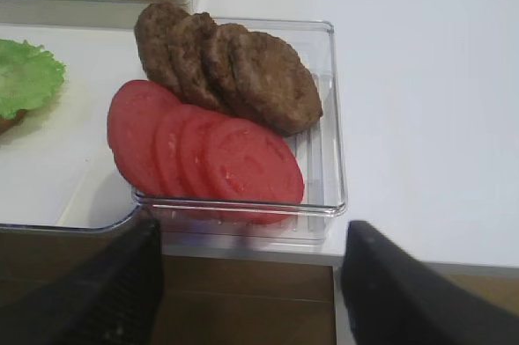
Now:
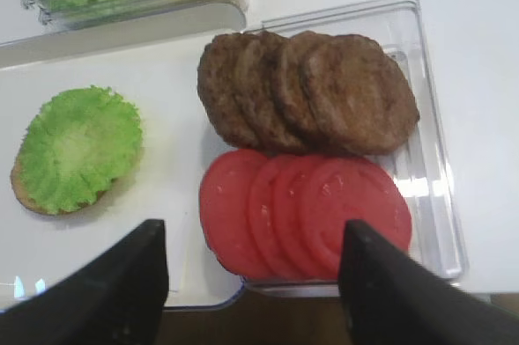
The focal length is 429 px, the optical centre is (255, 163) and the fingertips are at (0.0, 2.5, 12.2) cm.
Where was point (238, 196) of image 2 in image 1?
[149, 118]
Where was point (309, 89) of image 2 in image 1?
[235, 55]
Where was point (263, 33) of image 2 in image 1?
[203, 13]
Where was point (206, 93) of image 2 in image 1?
[142, 31]
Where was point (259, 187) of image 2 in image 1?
[171, 118]
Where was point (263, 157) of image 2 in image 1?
[179, 101]
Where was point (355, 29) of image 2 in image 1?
[280, 36]
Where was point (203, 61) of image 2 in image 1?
[147, 9]
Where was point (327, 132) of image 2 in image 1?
[244, 92]
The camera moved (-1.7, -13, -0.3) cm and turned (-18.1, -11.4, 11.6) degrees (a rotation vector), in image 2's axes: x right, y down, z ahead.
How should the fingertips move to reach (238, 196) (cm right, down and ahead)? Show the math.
Same point in image 1: (149, 118)
Lens distortion: small
Without the rotation = (149, 118) rotated by (18.1, 11.4, -11.6) degrees = (210, -9)
Parallax in y = -9 - 196 = -205 px
Pixels from centre = -9 - 163 = -172 px
Depth = (focal length * move down - pixels from centre * move ahead) / parallax = (429 * (-13) - (-172) * (-0.3)) / (-205) = (-5577 - 51.6) / (-205) = -5628.6 / (-205) = 27.5 cm
Right of the camera = (x - centre x) * depth / focal length = (238 - 255) * 27.5 / 429 = -1.1 cm
Down from the camera = (y - centre y) * depth / focal length = (196 - 163) * 27.5 / 429 = 2.1 cm
From the fingertips = (right, down, depth) - fingertips = (-1.1, 2.1, 27.5) - (0.0, 2.5, 12.2) = (-1.1, -0.4, 15.3) cm
Would the fingertips close on that exact spot? no
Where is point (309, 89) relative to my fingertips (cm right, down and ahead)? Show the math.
Same point in image 1: (235, 55)
Lens distortion: small
Without the rotation = (235, 55) rotated by (18.1, 11.4, -11.6) degrees = (284, -110)
Parallax in y = -110 - 89 = -199 px
Pixels from centre = -110 - 163 = -273 px
Depth = (focal length * move down - pixels from centre * move ahead) / parallax = (429 * (-13) - (-273) * (-0.3)) / (-199) = (-5577 - 81.9) / (-199) = -5658.9 / (-199) = 28.4 cm
Right of the camera = (x - centre x) * depth / focal length = (309 - 255) * 28.4 / 429 = 3.6 cm
Down from the camera = (y - centre y) * depth / focal length = (89 - 163) * 28.4 / 429 = -4.9 cm
From the fingertips = (right, down, depth) - fingertips = (3.6, -4.9, 28.4) - (0.0, 2.5, 12.2) = (3.6, -7.4, 16.2) cm
Would the fingertips close on that exact spot? no
